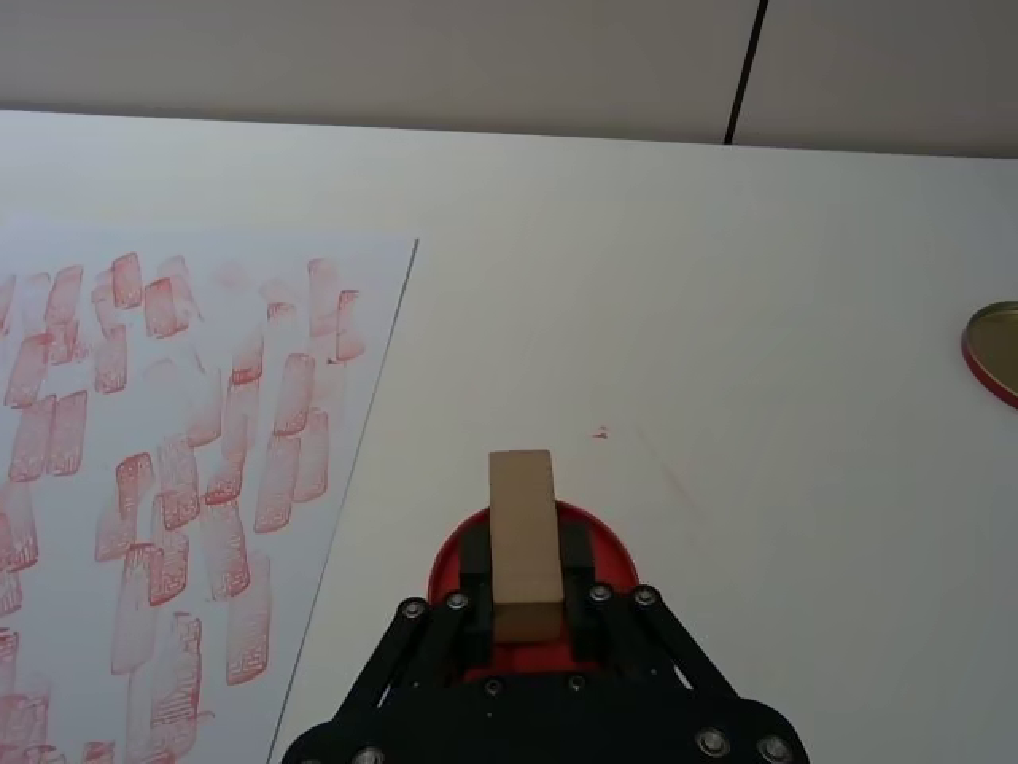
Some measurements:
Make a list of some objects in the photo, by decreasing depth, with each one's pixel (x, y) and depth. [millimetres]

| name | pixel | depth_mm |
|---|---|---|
| round metal lid | [990, 338] | 264 |
| white paper sheet | [183, 416] | 245 |

